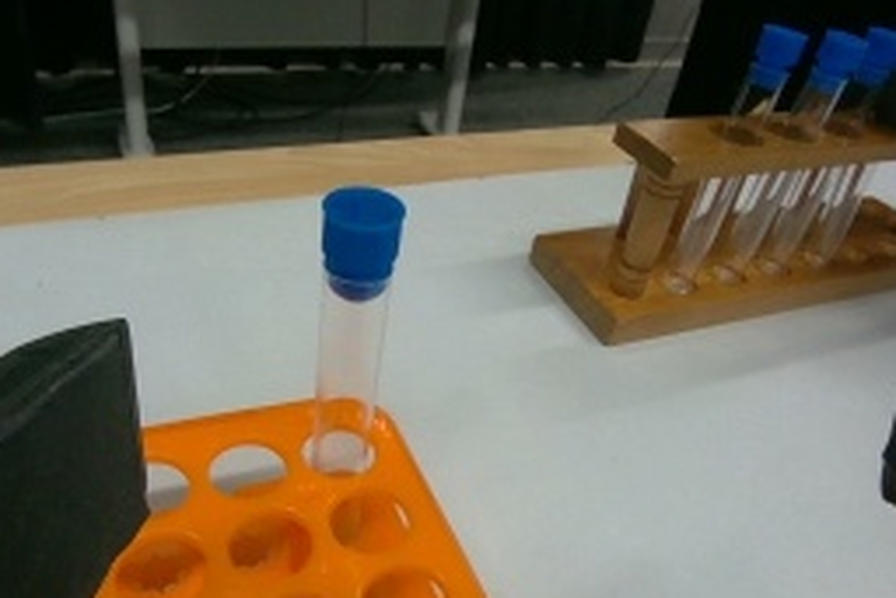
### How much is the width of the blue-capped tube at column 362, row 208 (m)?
About 0.014 meters.

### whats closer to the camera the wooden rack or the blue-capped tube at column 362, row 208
The blue-capped tube.

